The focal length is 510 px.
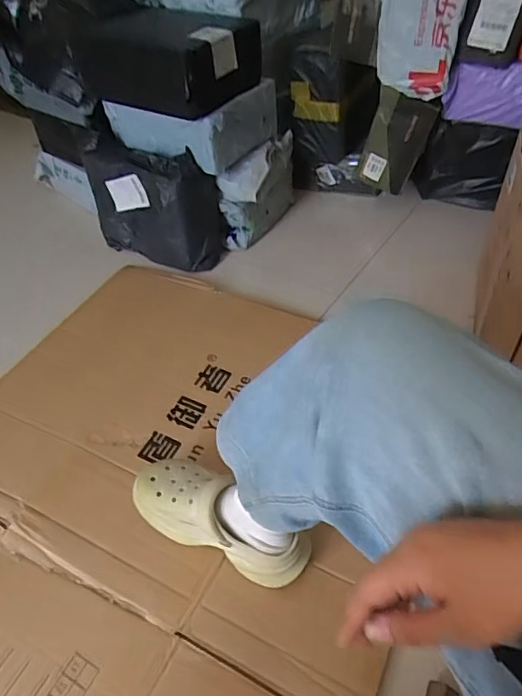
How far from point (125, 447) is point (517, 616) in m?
0.737

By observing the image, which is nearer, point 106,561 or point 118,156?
point 106,561

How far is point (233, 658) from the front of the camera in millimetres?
672

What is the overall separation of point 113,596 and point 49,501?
0.199m

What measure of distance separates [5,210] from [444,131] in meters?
1.726

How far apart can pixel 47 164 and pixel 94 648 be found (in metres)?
1.304

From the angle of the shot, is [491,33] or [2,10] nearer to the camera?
[491,33]

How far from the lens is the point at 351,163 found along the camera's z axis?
4.536ft

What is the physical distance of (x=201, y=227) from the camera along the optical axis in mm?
1209

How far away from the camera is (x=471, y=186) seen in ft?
4.349

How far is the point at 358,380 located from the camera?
0.370 meters

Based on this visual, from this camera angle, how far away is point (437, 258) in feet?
4.234

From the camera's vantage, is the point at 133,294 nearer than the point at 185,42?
No

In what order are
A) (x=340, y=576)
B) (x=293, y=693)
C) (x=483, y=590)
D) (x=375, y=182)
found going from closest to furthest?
1. (x=483, y=590)
2. (x=293, y=693)
3. (x=340, y=576)
4. (x=375, y=182)

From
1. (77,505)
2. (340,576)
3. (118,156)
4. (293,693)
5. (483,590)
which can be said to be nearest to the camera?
(483,590)

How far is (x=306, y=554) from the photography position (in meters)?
0.722

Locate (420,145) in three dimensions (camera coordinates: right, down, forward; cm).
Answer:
(38.6, -49.0, 123.3)

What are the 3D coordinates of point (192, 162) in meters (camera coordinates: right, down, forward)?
(-0.151, -0.411, 1.131)

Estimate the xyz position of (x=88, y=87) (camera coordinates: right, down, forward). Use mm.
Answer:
(-391, -590, 1155)

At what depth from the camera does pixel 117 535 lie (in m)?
0.794

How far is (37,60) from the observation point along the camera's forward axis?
121.8 cm

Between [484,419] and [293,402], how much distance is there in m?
0.168

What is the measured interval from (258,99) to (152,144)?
0.868 feet
